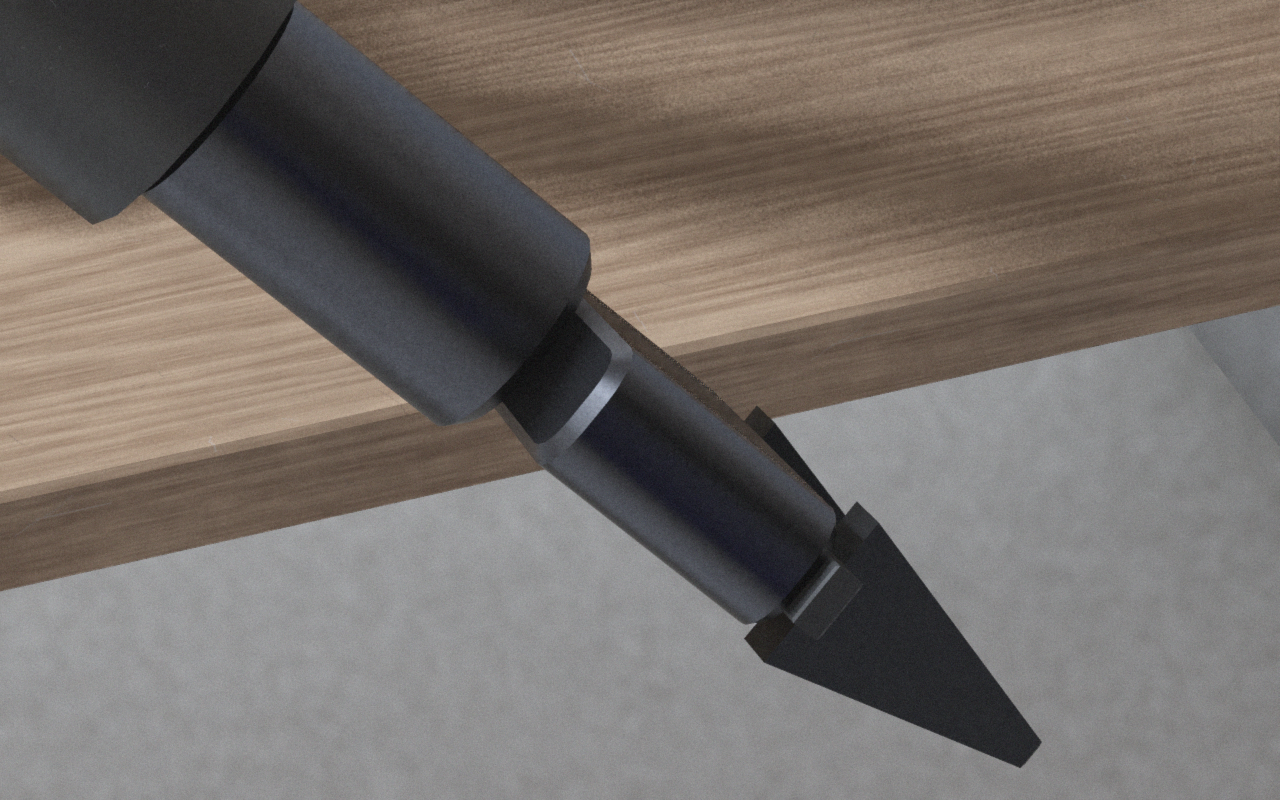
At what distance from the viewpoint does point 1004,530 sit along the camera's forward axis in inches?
89.21

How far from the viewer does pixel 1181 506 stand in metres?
2.279

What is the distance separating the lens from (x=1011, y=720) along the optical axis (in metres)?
0.733

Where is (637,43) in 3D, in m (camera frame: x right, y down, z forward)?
(-0.001, -0.098, 1.165)

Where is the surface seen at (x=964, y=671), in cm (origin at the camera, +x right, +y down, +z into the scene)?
(5.6, 4.6, 72.6)

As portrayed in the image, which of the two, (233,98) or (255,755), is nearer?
(233,98)

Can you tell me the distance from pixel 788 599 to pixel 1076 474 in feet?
5.302

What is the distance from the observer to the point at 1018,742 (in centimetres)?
73.5

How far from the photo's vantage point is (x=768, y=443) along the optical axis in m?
0.784

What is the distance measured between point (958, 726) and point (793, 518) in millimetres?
56

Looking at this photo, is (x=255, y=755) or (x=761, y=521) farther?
(x=255, y=755)

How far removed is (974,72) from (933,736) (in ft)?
3.349

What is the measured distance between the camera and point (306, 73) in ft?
2.311

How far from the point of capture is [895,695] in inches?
28.49

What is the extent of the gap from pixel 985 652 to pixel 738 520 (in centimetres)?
150.4

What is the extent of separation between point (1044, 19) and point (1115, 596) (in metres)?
1.079

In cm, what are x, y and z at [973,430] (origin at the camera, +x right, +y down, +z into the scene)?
(18.4, 1.7, 233.7)

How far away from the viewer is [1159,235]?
42.73 inches

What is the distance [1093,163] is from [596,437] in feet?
1.471

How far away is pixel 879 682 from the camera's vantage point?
72.2 centimetres
